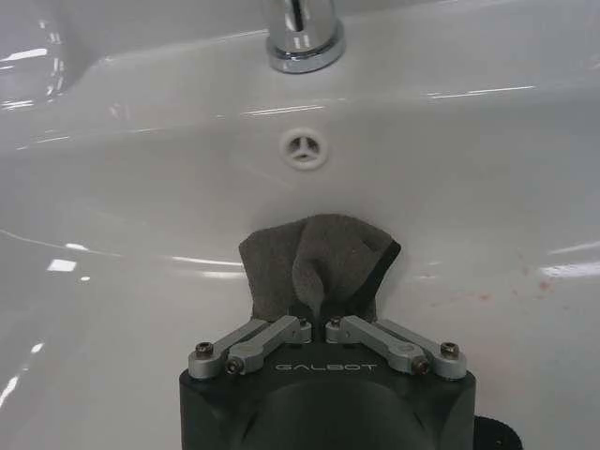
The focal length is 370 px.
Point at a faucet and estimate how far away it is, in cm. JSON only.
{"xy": [302, 43], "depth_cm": 21.5}
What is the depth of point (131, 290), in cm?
28.4
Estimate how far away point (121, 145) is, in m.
0.24
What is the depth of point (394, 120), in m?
0.20
